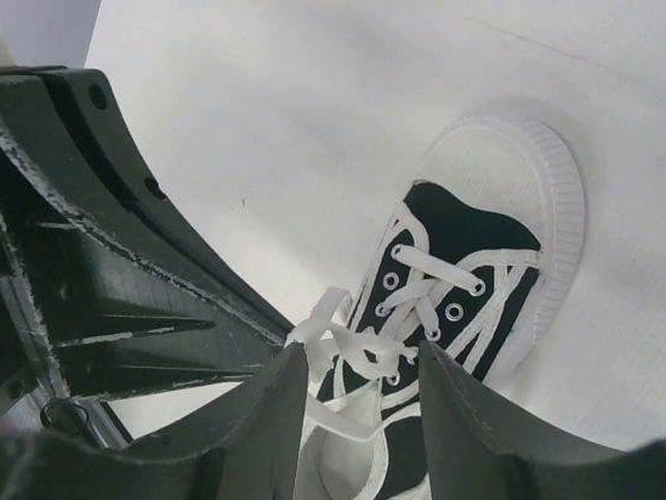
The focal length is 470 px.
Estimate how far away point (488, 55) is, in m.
0.261
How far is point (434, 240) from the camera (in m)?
0.234
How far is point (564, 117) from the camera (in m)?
0.240
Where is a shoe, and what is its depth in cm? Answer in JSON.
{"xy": [471, 272], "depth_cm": 22.4}
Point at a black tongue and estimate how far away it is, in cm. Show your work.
Location: (460, 229)
Opposite edges: (454, 263), (478, 210)
Size in pixels = sqrt((478 - 454)^2 + (263 - 210)^2) = 58 px
Real size ≈ 2.8 cm
Depth = focal length * real size / size in pixels = 470 * 2.8 / 58 = 22.7 cm
